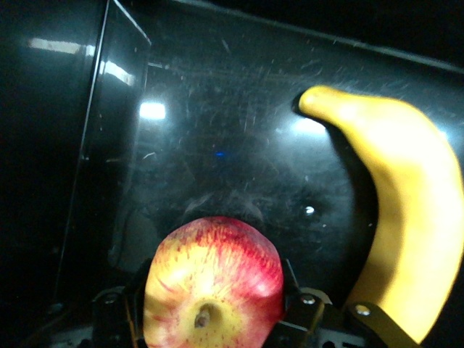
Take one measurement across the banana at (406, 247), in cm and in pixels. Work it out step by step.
Physical span ≈ 12.9 cm
Opposite edges: (369, 96), (427, 333)
Span in pixels = √((427 - 369)² + (333 - 96)²) = 244 px
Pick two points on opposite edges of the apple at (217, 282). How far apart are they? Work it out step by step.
Physical span ≈ 5.9 cm
Opposite edges: (146, 282), (283, 282)
Span in pixels = 283 - 146 = 137 px
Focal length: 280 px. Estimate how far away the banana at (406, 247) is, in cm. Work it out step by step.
Depth = focal length · physical span / span in pixels = 280 · 12.9 / 244 = 14.8 cm
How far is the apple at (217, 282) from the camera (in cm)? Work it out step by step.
Depth = focal length · physical span / span in pixels = 280 · 5.9 / 137 = 12.1 cm
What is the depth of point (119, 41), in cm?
17.0
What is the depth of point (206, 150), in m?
0.177
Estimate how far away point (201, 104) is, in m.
0.174
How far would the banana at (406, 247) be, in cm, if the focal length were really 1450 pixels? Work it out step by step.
Depth = focal length · physical span / span in pixels = 1450 · 12.9 / 244 = 76.7 cm
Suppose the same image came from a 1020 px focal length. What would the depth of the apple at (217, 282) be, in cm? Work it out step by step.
Depth = focal length · physical span / span in pixels = 1020 · 5.9 / 137 = 43.9 cm
